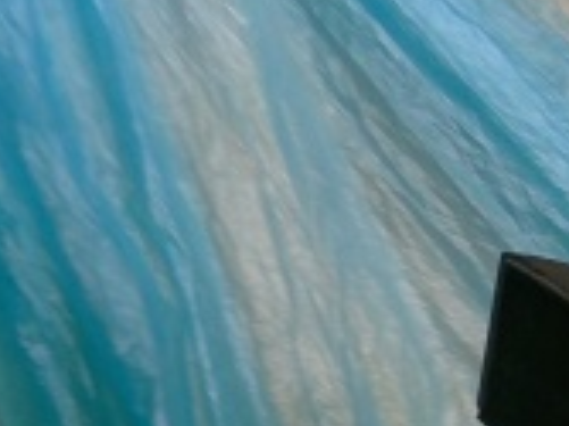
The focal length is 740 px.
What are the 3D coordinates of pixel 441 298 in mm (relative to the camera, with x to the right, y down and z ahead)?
(29, 17, 151)

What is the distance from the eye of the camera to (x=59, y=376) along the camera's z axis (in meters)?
0.115

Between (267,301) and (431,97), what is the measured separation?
0.073 m

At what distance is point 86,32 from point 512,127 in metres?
0.100

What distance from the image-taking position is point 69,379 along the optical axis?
115 mm

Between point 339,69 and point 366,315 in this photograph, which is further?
point 339,69

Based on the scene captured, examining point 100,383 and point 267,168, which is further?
point 267,168

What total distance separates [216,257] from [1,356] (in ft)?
0.143

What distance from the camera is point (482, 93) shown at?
18.9 cm

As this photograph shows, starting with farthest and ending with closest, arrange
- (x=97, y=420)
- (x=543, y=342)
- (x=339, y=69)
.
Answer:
(x=339, y=69), (x=97, y=420), (x=543, y=342)

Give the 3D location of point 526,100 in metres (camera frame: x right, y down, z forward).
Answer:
(0.056, -0.027, 0.194)

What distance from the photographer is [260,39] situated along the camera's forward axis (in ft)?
0.574

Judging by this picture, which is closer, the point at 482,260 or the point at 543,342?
the point at 543,342

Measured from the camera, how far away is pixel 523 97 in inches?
7.63

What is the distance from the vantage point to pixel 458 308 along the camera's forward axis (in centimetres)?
15.1

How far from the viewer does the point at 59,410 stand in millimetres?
112

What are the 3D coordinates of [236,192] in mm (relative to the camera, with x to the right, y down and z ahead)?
(-10, -4, 148)

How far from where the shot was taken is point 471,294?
0.506 feet

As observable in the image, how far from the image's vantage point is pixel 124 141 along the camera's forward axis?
0.146m

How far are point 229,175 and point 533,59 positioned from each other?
9.5 cm

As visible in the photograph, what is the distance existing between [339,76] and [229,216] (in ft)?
0.166

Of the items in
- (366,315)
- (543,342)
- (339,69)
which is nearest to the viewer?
(543,342)
